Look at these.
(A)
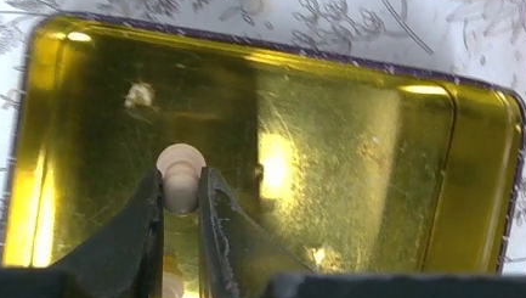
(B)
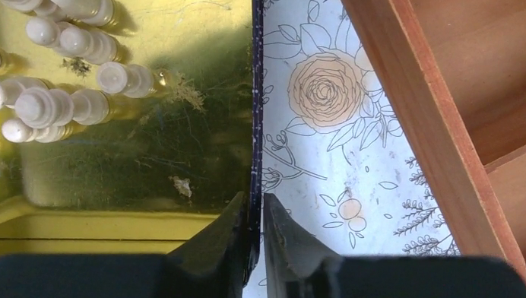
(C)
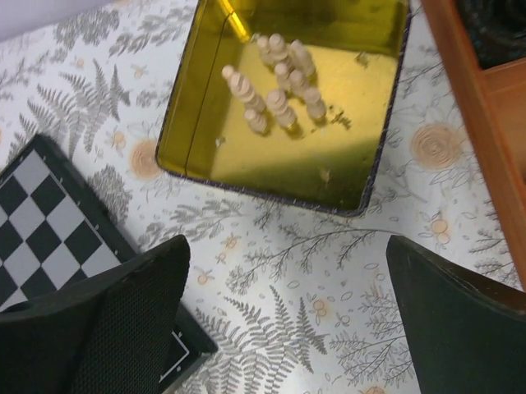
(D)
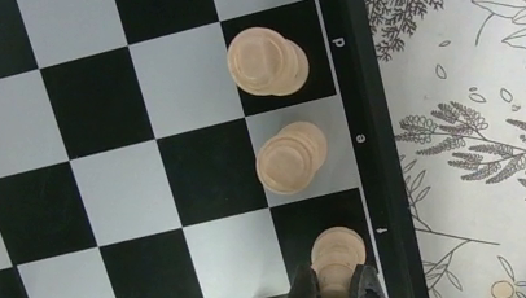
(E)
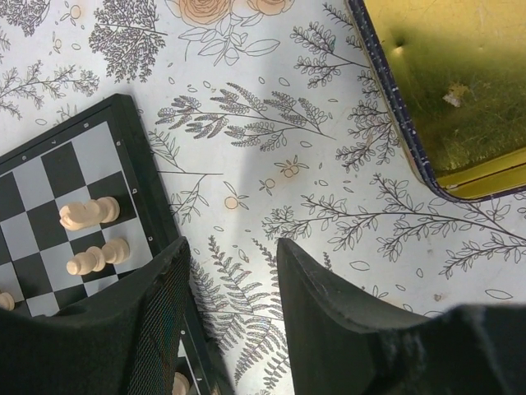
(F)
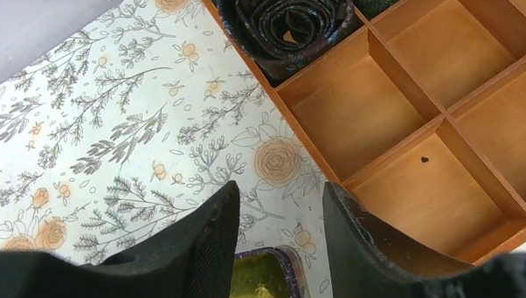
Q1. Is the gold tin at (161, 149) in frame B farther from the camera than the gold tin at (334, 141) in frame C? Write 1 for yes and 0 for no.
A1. 0

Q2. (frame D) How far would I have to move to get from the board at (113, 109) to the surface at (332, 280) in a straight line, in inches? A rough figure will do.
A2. 4 inches

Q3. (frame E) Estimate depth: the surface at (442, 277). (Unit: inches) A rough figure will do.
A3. 8 inches

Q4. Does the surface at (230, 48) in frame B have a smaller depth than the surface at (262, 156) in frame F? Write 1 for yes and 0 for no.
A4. 1

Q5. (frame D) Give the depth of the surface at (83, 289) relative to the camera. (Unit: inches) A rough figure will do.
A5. 8 inches

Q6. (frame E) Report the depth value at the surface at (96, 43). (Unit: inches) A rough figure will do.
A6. 9 inches

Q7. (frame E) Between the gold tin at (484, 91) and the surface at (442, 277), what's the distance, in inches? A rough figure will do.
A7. 4 inches

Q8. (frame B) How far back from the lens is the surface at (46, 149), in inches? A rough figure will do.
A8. 7 inches

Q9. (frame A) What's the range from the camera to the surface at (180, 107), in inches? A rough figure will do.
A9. 9 inches

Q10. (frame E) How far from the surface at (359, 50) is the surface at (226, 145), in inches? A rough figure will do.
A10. 4 inches

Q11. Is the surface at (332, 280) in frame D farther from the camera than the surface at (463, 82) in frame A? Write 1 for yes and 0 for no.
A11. 0

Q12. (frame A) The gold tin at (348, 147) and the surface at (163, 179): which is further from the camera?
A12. the gold tin at (348, 147)

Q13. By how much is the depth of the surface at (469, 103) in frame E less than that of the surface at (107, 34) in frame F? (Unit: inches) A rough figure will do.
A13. 8 inches

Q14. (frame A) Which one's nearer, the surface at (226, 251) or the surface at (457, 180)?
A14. the surface at (226, 251)

